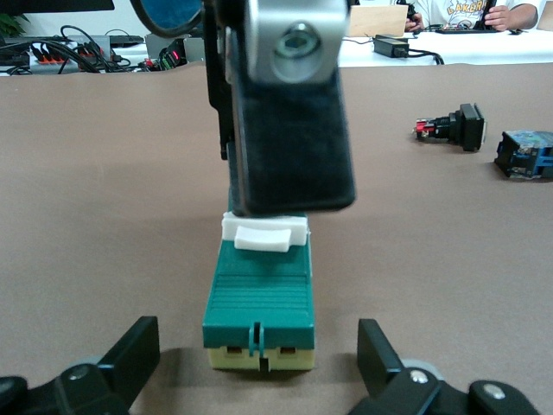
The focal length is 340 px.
<question>Straight-line distance, the load switch at (x=259, y=303) to the table at (x=104, y=217)?</question>
<answer>0.160 m.</answer>
<question>Report the depth difference of the table at (x=104, y=217) with respect to the spot at (x=175, y=341).</question>
<answer>0.084 m.</answer>
<question>Say the depth of the load switch at (x=259, y=303).</question>
<answer>0.134 m.</answer>
<question>What's the distance between the spot at (x=419, y=385) and the spot at (x=267, y=177)?</question>
<answer>0.077 m.</answer>
<question>Is the spot at (x=267, y=177) nearer the camera than the spot at (x=294, y=317), or is it the reverse?</question>
<answer>The spot at (x=267, y=177).</answer>
<question>How long would a straight line from the spot at (x=249, y=250) to the spot at (x=294, y=317) be?</question>
<answer>0.043 m.</answer>
<question>camera to the spot at (x=419, y=385) distance pls</question>
<answer>0.100 m.</answer>
<question>Camera-to-spot at (x=225, y=139) range?</question>
<answer>0.161 m.</answer>
